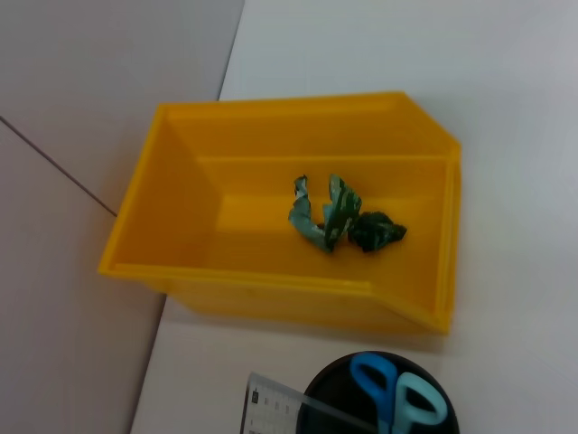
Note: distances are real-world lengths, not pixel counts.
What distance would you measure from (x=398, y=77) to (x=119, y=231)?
30.5cm

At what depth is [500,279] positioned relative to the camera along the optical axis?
0.405 m

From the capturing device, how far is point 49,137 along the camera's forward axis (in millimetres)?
358

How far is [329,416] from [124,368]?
204 millimetres

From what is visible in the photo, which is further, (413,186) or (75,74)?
(413,186)

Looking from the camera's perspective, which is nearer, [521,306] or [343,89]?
[521,306]

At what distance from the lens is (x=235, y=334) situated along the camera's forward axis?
44.7 cm

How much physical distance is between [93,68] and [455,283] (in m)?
0.308

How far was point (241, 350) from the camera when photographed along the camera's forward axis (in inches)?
17.30

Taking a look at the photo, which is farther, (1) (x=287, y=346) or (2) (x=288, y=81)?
(2) (x=288, y=81)

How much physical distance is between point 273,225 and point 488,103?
21.5 centimetres

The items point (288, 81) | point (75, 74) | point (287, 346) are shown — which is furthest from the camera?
point (288, 81)

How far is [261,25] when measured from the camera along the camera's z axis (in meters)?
0.622

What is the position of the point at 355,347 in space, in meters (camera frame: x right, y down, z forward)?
(0.054, 0.096, 0.414)

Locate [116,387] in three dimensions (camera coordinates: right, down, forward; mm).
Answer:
(-128, 129, 427)

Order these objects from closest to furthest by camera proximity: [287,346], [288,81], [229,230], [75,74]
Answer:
[75,74] < [287,346] < [229,230] < [288,81]

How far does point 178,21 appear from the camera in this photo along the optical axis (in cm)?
50.6

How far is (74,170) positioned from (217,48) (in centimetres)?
25.7

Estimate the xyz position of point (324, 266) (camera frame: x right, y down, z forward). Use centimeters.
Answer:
(3.4, 3.8, 45.1)

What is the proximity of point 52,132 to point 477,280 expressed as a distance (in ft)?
1.032

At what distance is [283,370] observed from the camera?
0.422 m

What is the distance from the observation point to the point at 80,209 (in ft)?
1.269

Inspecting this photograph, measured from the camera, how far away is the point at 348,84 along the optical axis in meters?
0.541
